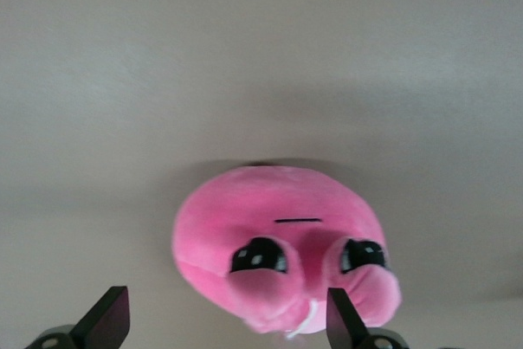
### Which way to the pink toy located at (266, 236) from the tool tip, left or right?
right

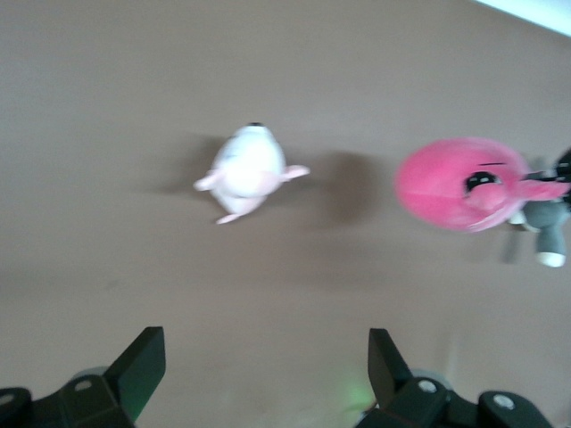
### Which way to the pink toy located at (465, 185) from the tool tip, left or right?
right

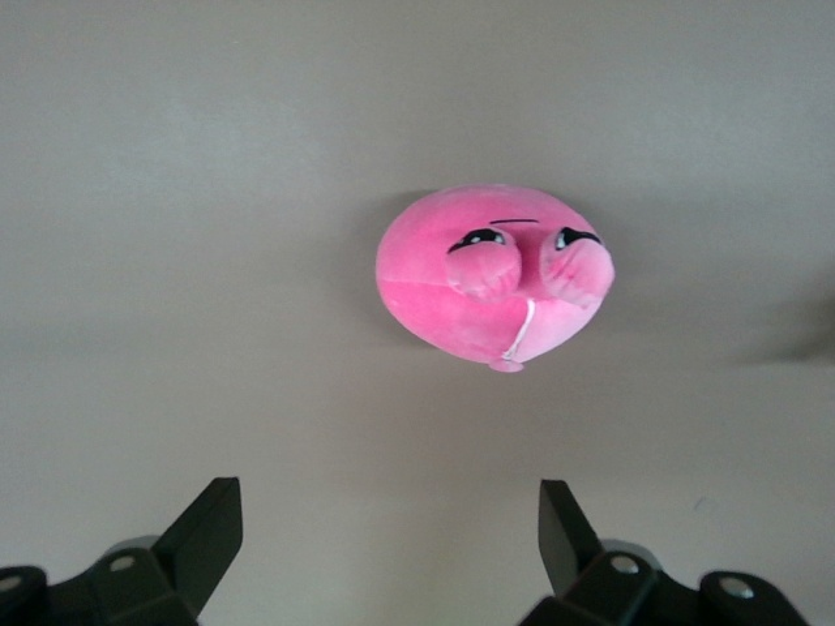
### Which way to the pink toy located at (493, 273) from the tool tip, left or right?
right

